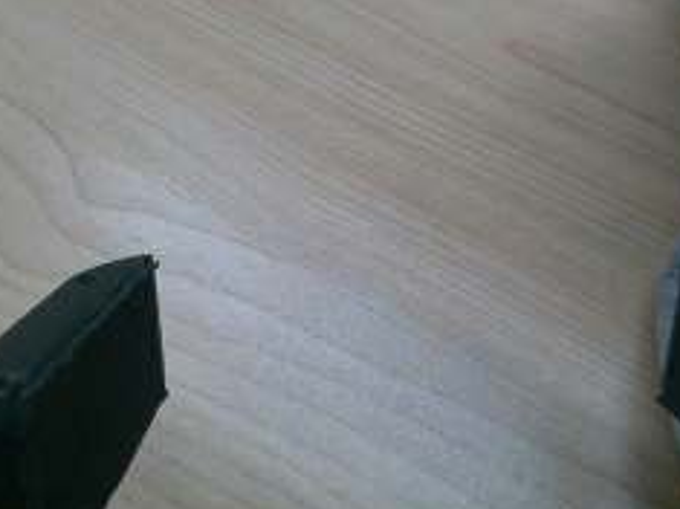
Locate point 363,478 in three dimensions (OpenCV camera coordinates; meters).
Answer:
(0.005, 0.047, 0.132)

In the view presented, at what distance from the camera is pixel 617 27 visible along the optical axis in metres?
0.183

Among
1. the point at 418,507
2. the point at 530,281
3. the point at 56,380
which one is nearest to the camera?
the point at 56,380

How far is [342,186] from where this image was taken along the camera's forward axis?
0.545 ft

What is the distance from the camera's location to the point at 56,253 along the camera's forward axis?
166 millimetres

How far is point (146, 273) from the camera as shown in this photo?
0.093 metres

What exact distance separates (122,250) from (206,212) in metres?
0.023

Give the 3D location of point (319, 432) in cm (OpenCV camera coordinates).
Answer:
(-0.4, 3.9, 13.8)

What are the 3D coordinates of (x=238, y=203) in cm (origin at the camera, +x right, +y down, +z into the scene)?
(-2.7, -1.3, 16.7)

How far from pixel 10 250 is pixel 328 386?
0.305ft

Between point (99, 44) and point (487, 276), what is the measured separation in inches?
5.57

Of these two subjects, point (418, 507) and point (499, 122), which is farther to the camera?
point (499, 122)

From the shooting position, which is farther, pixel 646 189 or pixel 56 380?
pixel 646 189

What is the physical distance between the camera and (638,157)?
16.1 cm

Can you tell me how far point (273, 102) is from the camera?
0.182 metres

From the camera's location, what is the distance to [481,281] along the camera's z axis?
0.150 metres

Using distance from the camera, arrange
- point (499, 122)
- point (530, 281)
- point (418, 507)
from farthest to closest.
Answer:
1. point (499, 122)
2. point (530, 281)
3. point (418, 507)

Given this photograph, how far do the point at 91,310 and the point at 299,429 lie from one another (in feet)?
0.231

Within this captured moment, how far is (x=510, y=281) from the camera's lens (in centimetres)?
14.9

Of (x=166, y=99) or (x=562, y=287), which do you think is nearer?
(x=562, y=287)

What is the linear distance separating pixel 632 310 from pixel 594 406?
25mm

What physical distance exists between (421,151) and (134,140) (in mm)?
81

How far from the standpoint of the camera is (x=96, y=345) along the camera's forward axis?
0.078 meters
